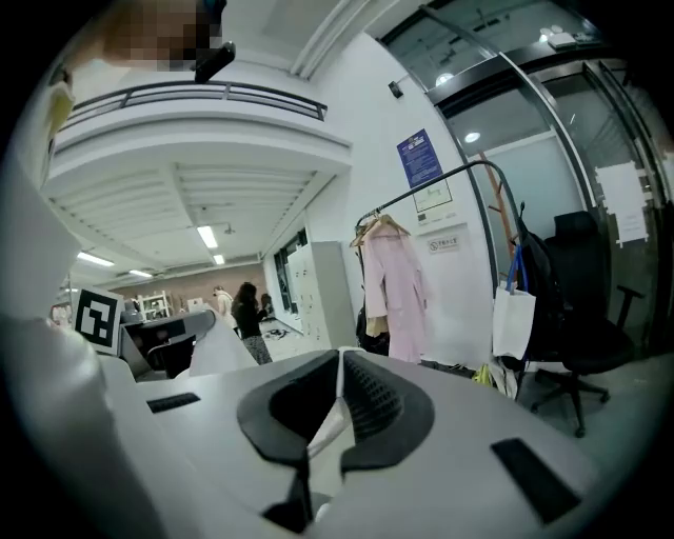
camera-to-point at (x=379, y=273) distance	3.0 ft
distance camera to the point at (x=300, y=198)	8.7 ft
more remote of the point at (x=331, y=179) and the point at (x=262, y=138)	the point at (x=331, y=179)
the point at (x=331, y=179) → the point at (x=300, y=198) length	2.7 ft
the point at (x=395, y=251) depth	3.4 ft
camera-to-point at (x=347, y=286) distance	6.9 ft
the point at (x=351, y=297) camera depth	6.9 ft
